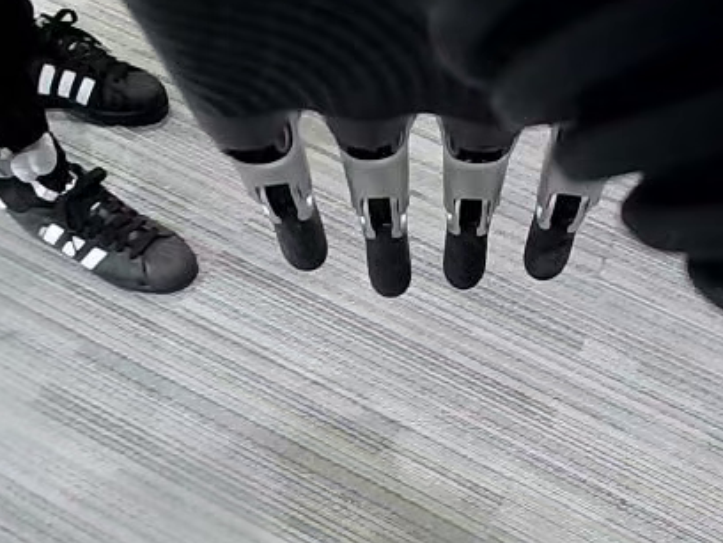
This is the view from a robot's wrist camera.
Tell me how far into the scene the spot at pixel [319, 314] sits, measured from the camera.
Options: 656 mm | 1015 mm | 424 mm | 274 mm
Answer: 656 mm
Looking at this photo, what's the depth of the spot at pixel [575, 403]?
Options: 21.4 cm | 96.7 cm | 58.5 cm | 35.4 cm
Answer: 58.5 cm
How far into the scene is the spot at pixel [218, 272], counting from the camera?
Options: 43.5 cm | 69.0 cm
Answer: 69.0 cm
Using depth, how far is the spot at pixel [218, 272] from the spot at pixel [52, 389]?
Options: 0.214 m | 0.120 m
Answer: 0.214 m
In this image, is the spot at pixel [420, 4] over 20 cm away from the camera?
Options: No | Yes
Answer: No
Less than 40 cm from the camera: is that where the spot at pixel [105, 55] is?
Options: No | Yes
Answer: No
